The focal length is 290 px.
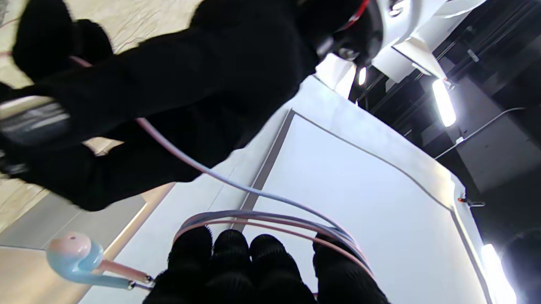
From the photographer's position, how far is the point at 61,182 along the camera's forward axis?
106 millimetres

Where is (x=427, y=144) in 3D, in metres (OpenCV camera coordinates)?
(2.145, -0.100, 3.875)

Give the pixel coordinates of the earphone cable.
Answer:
(266,219)

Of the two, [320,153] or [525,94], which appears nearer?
[320,153]

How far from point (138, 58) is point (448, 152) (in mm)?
4024

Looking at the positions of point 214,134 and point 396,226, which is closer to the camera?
point 214,134

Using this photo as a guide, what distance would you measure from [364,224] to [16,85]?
0.842 m

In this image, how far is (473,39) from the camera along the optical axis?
4.164 m

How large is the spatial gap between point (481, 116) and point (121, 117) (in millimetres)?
4053

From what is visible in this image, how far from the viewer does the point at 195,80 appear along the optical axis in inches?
4.16

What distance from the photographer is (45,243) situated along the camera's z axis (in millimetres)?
433

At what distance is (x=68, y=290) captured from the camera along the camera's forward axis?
41.6 centimetres

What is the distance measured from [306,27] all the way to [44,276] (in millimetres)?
488

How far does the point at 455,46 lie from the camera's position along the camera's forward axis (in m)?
4.436

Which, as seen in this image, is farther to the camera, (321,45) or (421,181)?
(421,181)

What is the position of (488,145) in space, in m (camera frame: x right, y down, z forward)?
(2.336, -0.072, 3.019)

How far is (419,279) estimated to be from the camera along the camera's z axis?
833 millimetres

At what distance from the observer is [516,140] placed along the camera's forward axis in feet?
9.079
